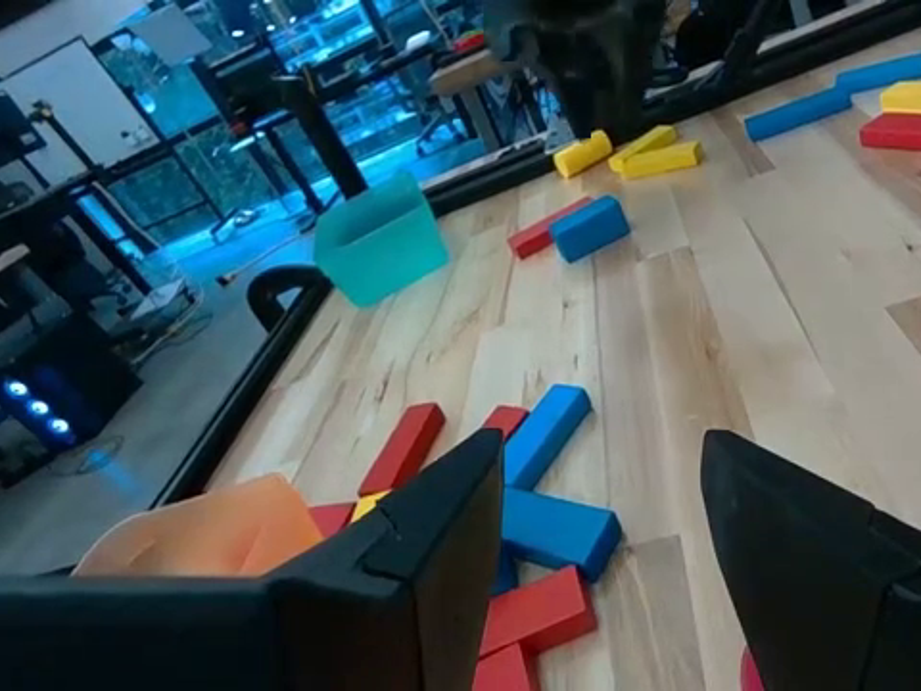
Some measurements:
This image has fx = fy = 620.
### If I put my fingers on the left side of the red block at 401,457, from the camera's view, are they between the red block at 401,457 and the blue block at 559,534?
Options: no | yes
no

### Does a tool sliding straight from the red block at 401,457 to the blue block at 559,534 move toward the image's left edge?
Options: no | yes
no

